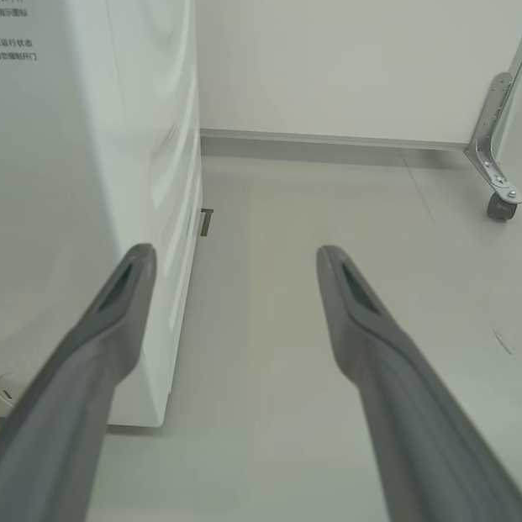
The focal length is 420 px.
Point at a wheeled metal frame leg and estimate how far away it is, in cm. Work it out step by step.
Position in the image: (506, 199)
Edges: (488, 94), (497, 218)
Apparent span = √((497 − 488)² + (218 − 94)²) = 124 px
Actual span ≈ 24.0 cm
Distance from the camera = focal length × actual span ÷ apparent span = 420 × 24.0 ÷ 124 = 81.3 cm
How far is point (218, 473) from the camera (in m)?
0.43
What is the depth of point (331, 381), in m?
0.51
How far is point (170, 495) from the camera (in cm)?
40.8
